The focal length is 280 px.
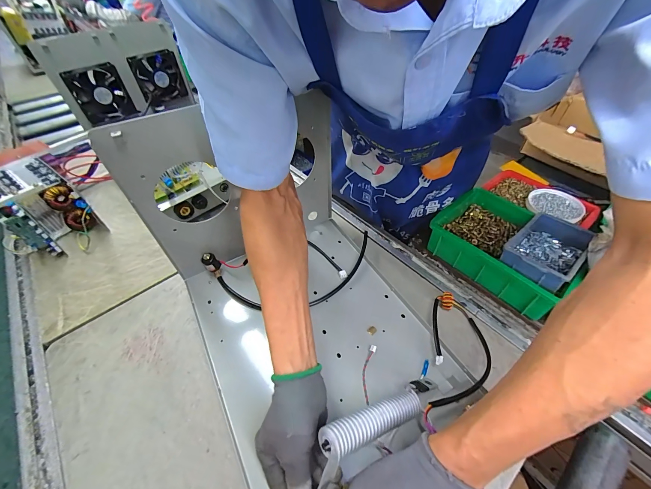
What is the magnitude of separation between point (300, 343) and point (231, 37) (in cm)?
30.8

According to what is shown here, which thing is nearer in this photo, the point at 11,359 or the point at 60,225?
the point at 11,359

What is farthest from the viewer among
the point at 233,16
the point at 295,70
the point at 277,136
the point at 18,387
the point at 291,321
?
the point at 18,387

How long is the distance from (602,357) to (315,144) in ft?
1.488

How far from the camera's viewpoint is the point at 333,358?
44.4 centimetres

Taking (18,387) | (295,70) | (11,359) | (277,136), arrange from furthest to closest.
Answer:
(11,359) > (18,387) > (277,136) > (295,70)

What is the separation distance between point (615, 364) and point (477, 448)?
12.0cm

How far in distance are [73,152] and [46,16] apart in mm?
1239

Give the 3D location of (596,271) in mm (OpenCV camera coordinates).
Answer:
(220, 22, 229)

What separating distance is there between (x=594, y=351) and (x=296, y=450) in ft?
0.895

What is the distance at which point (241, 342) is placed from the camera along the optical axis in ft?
1.570

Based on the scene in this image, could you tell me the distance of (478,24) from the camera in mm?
158

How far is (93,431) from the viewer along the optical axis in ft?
1.301

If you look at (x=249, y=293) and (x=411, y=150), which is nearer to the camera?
(x=411, y=150)

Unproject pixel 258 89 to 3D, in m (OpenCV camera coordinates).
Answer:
(-0.063, -0.145, 0.266)

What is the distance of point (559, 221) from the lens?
542mm

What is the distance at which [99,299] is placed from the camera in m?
0.546

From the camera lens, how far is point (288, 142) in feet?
1.078

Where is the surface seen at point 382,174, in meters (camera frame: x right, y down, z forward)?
(0.105, -0.127, 0.518)

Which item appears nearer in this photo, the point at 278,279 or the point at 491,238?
the point at 278,279

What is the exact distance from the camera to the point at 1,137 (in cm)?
102.0

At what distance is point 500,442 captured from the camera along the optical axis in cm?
22.9

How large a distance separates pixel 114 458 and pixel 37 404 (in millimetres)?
164
